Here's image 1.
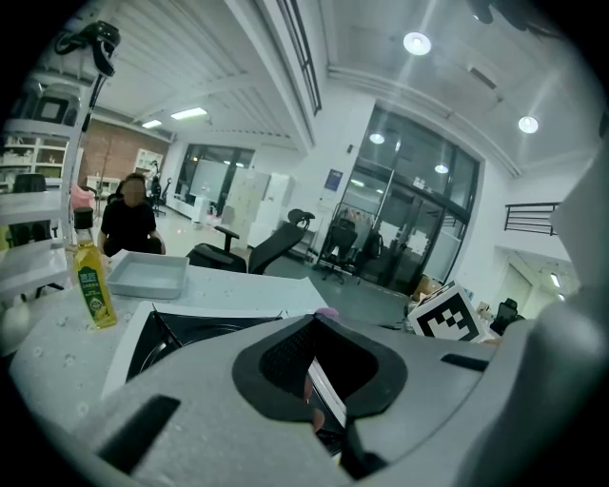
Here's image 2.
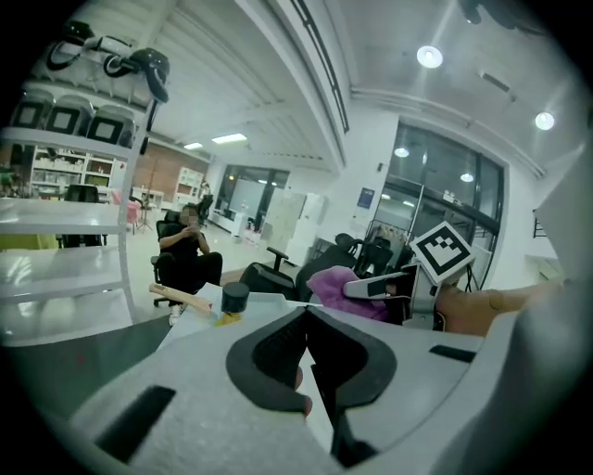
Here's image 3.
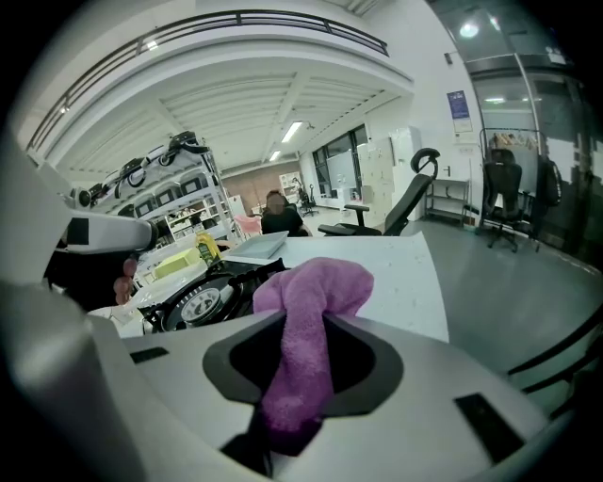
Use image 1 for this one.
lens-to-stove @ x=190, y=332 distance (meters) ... 0.14
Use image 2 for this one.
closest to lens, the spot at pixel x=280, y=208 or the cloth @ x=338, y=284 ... cloth @ x=338, y=284
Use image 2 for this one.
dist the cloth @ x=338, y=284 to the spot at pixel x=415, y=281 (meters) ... 0.13
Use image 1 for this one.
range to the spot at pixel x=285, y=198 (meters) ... 2.94
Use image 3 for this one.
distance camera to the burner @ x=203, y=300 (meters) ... 0.19
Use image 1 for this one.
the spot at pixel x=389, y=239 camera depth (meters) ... 3.15
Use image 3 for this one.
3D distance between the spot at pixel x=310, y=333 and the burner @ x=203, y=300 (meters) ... 0.20
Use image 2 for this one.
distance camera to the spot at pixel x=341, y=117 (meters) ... 2.50
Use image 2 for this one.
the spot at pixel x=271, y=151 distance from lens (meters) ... 3.57
